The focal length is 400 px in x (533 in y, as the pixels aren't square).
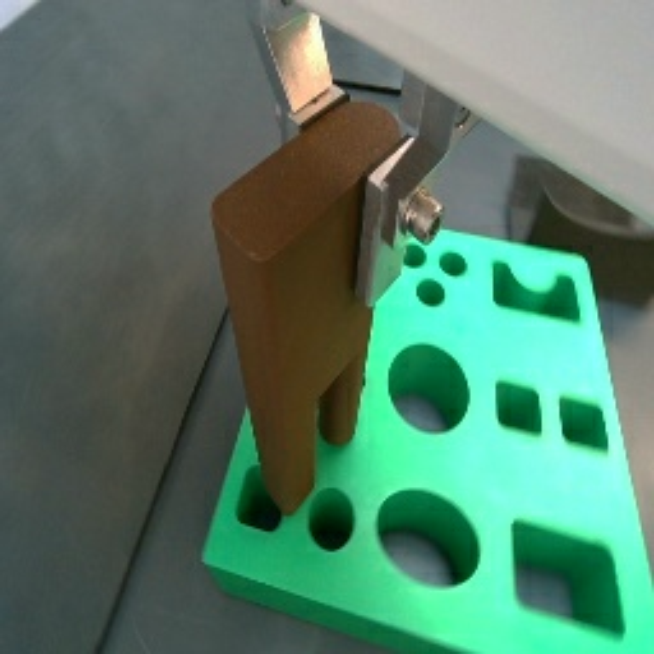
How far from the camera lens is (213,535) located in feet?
0.721

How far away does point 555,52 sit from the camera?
6.0 centimetres

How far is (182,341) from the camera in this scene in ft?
1.027

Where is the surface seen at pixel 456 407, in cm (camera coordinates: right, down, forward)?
(9.8, 4.2, 28.7)

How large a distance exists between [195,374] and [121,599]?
12.3 cm

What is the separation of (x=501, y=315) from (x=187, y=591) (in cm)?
25.6

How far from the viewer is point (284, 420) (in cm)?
15.8

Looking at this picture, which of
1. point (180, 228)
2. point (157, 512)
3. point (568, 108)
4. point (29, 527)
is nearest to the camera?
point (568, 108)

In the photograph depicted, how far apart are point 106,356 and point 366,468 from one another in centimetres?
18.0

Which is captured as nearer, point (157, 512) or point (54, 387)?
point (54, 387)

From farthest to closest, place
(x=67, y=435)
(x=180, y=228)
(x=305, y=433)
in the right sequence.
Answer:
1. (x=180, y=228)
2. (x=67, y=435)
3. (x=305, y=433)

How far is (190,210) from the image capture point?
0.343 meters

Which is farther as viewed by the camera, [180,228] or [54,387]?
[180,228]

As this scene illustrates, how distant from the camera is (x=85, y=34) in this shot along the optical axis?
0.304m

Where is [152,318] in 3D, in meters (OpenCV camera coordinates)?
(-0.125, -0.007, 0.297)

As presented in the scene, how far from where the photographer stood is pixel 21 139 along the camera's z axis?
256mm

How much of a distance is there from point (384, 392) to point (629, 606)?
0.149 metres

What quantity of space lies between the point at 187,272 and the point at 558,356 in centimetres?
28.2

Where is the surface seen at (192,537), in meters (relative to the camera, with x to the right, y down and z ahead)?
(-0.085, 0.105, 0.268)

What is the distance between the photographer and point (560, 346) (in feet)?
0.905

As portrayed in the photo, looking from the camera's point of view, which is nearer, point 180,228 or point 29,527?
point 29,527

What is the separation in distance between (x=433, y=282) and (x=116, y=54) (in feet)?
0.945

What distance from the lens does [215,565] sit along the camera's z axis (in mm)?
212
